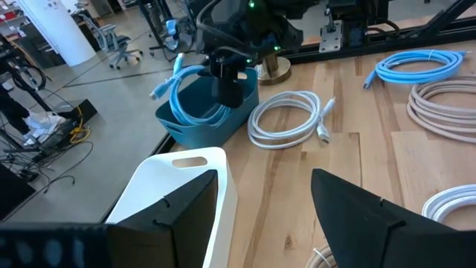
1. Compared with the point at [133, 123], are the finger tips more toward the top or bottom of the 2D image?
bottom
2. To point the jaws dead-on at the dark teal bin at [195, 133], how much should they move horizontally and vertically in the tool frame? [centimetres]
9 to the left; 9 down
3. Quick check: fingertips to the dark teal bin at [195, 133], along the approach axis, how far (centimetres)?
31
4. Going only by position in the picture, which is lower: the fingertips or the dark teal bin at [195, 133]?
the fingertips
